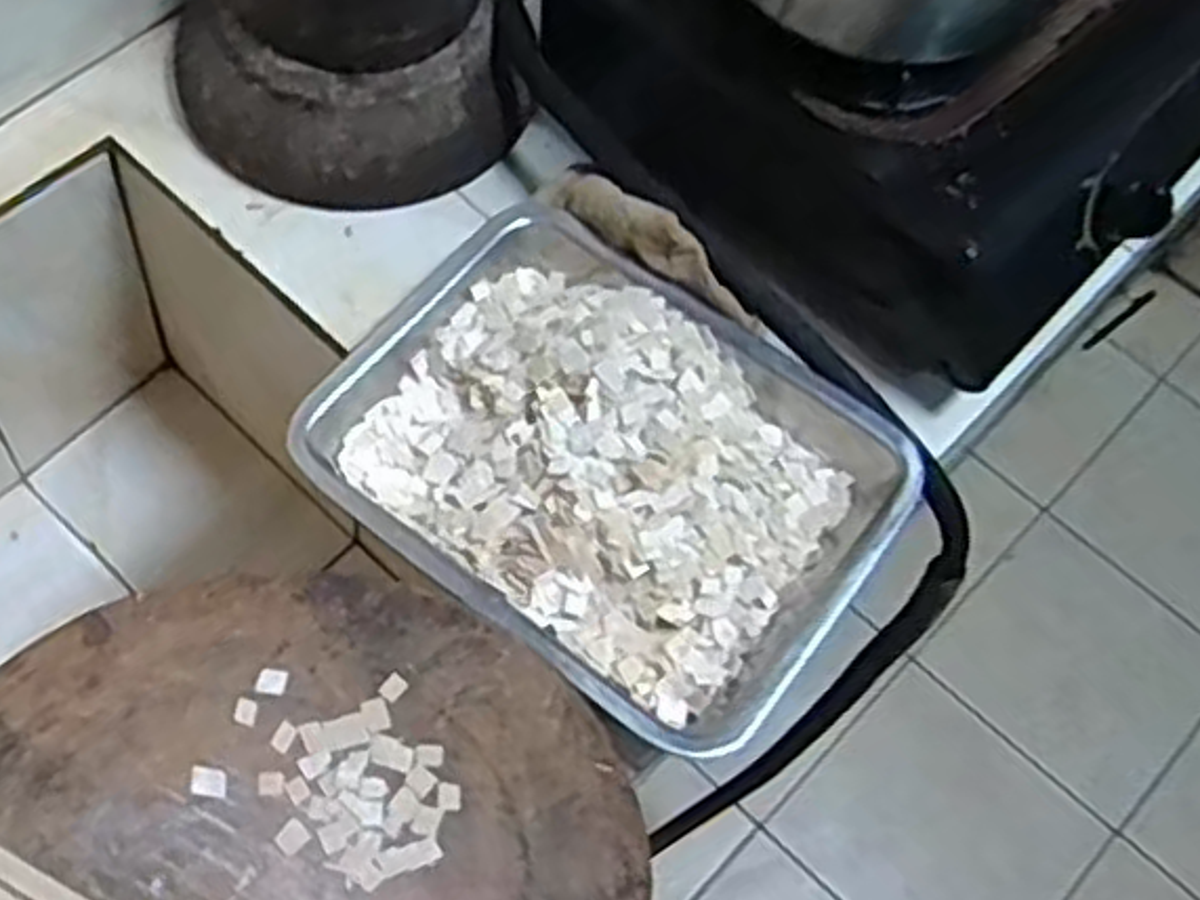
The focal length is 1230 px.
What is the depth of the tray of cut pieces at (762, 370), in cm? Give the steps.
Endpoints: (386, 317), (827, 638)
True size: about 30.9 cm
Size in pixels = sqrt((827 - 386)^2 + (638 - 317)^2) = 545 px
Distance = focal length * true size / size in pixels = 1230 * 30.9 / 545 = 69.7 cm
